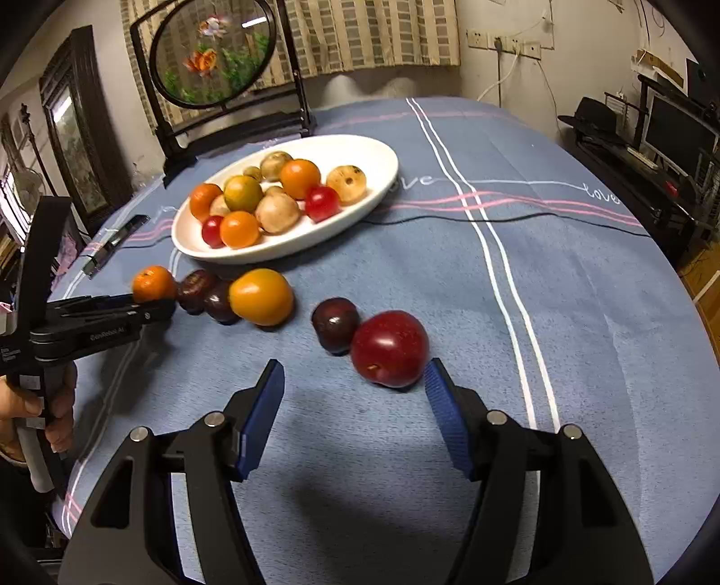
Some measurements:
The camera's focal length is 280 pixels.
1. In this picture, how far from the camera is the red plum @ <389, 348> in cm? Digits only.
12.2
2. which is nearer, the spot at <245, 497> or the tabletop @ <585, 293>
spot at <245, 497>
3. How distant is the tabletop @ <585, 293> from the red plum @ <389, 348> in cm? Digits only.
15.4
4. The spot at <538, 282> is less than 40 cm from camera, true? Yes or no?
yes
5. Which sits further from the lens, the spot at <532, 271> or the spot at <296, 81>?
spot at <296, 81>
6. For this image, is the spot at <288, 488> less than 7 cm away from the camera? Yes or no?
no
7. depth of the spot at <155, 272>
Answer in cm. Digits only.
19.9
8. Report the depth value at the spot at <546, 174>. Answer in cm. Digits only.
24.7
